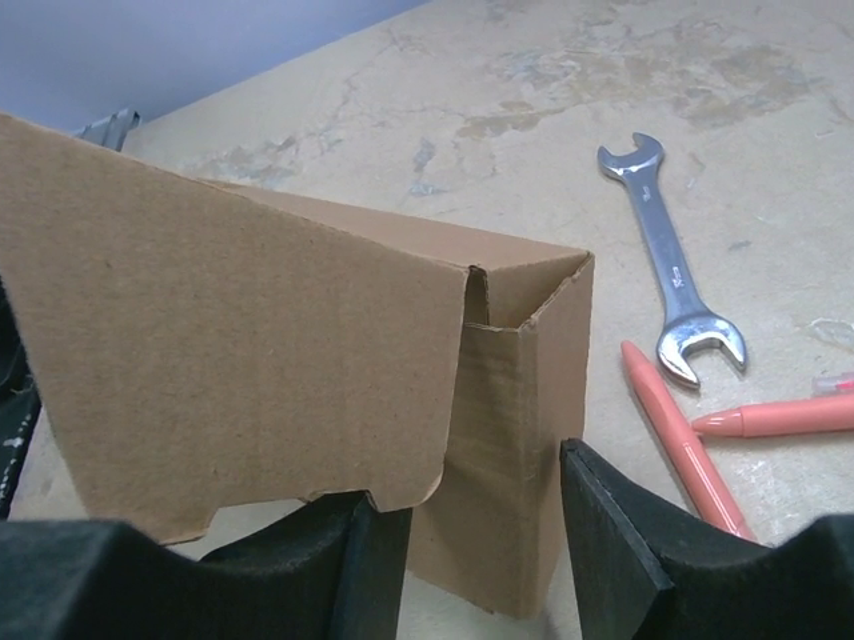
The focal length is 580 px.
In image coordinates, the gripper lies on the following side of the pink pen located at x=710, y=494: left.
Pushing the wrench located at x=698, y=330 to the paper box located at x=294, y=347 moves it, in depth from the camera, closer
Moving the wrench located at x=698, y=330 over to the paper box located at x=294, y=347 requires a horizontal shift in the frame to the left.
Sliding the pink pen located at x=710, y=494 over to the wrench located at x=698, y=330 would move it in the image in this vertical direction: up.
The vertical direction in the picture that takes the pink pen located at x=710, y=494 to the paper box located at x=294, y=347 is up.
